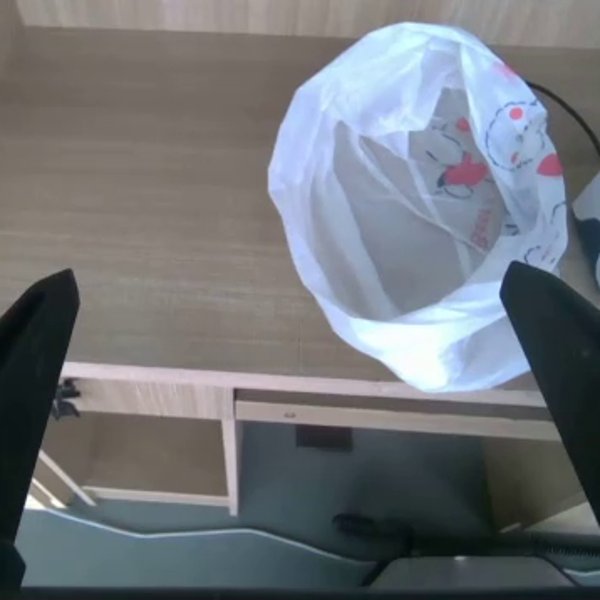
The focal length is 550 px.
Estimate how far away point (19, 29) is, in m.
0.67
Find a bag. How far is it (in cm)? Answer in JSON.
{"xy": [416, 181], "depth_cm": 55.1}
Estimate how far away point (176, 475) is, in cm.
98.7
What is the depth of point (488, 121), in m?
0.52
